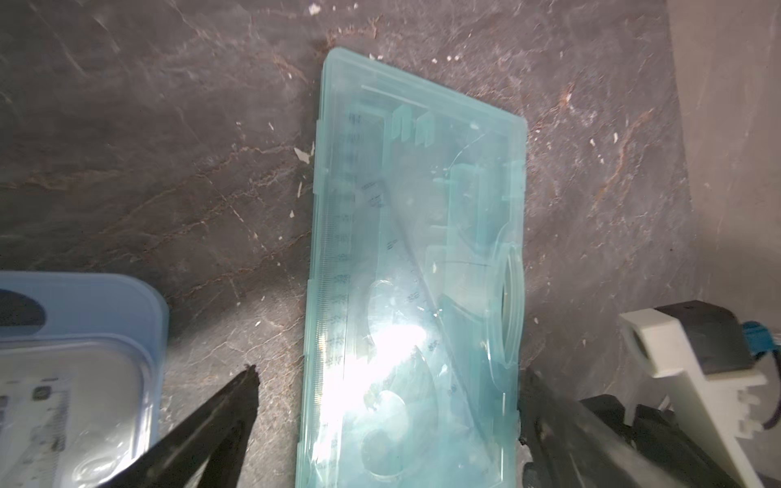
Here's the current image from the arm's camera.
forward reach from the gripper tips to the teal translucent board at (416, 295): 7.8 centimeters
L/R offset from the jaws to the teal translucent board at (416, 295): Right 1.7 centimeters
